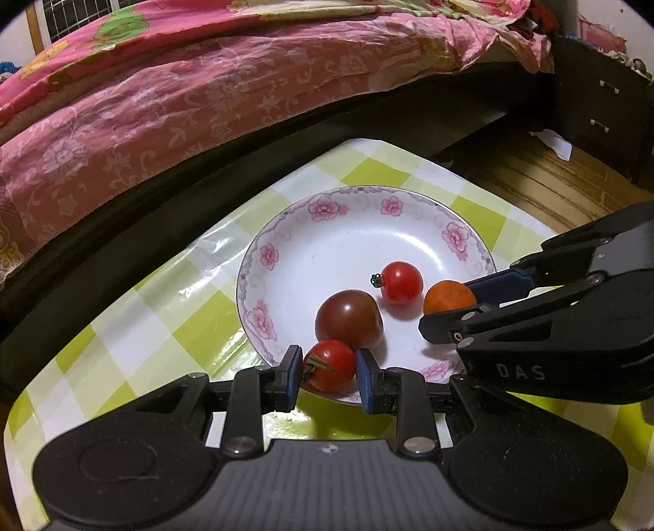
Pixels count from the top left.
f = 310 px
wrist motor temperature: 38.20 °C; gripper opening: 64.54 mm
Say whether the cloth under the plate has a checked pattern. Yes, the cloth has a checked pattern.
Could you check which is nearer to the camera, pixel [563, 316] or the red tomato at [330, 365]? That would be pixel [563, 316].
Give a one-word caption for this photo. Tomatoes
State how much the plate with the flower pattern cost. Can't tell from the photo.
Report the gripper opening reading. 64.54 mm
